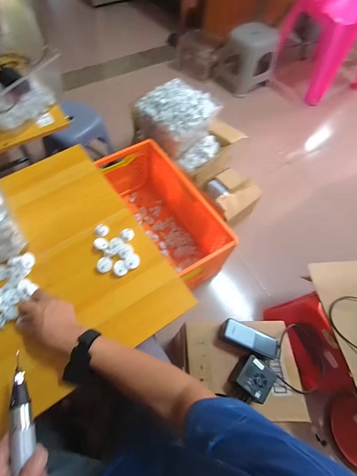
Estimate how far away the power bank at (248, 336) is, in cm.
63.5
